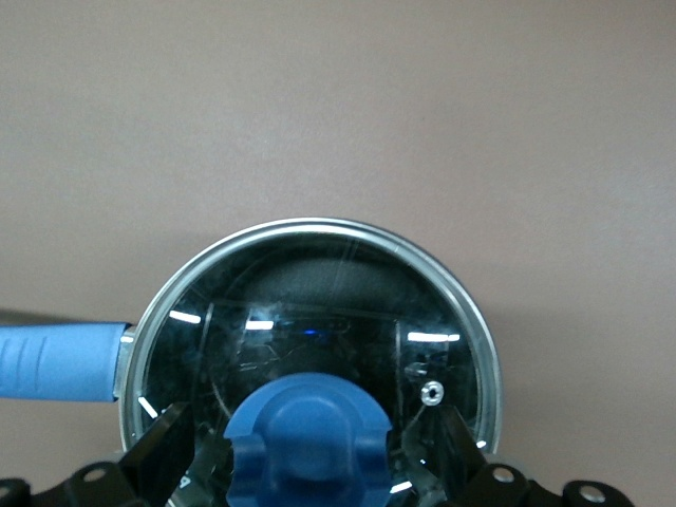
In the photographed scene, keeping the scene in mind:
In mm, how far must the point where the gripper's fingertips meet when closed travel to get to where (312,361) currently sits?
20

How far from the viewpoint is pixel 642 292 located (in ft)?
0.916

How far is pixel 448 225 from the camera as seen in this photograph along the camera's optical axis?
273mm

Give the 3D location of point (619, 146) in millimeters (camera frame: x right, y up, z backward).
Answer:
(187, 75, -273)

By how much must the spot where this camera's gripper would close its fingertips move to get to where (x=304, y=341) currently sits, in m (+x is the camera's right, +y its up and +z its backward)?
(-0.005, 0.026, -0.013)

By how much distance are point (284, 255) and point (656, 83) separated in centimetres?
27.6

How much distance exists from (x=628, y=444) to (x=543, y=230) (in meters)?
0.163

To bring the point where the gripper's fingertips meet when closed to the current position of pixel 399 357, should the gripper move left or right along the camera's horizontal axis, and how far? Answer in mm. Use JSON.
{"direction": "right", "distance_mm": 36}

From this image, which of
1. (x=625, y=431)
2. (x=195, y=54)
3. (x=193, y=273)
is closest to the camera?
(x=193, y=273)

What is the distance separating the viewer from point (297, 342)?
0.581ft

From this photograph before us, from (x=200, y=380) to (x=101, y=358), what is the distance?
2.40 inches

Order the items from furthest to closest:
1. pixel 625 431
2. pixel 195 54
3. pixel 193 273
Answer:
pixel 625 431
pixel 195 54
pixel 193 273

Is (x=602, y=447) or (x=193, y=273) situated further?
(x=602, y=447)

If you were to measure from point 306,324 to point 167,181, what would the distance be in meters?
0.153

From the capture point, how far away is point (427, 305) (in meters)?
0.184

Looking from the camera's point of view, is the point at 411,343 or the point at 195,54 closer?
the point at 411,343

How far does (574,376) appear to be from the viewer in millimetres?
282

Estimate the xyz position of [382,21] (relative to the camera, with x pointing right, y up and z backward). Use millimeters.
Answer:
(27, 154, -265)

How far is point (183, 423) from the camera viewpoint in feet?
0.460

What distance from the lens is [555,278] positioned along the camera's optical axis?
27.7 cm

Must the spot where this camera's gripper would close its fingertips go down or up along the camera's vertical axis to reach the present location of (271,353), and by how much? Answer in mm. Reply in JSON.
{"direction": "up", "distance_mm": 21}

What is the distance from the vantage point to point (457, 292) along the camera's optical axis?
181 mm

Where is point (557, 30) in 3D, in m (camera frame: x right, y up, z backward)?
(0.143, 0.151, -0.268)

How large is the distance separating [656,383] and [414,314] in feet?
0.725

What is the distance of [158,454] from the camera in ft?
0.399

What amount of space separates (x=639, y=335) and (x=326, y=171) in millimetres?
243

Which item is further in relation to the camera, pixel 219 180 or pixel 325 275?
pixel 219 180
